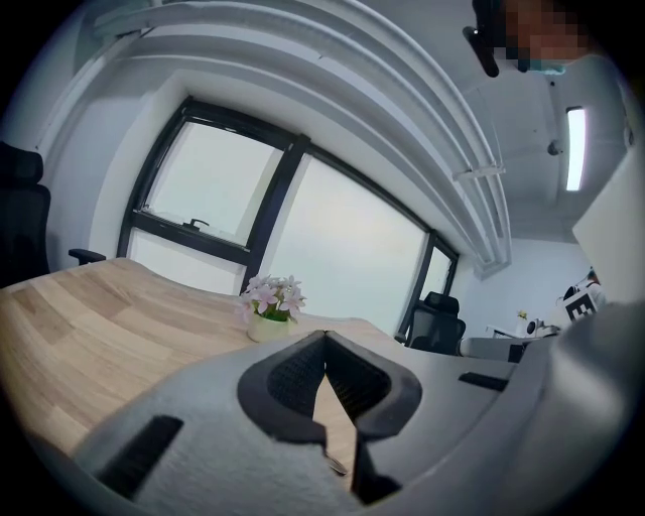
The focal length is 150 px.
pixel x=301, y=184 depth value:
102 centimetres
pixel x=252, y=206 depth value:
90 centimetres
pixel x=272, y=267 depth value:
100 centimetres
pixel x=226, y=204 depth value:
84 centimetres
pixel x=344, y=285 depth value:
124 centimetres
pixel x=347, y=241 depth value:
121 centimetres
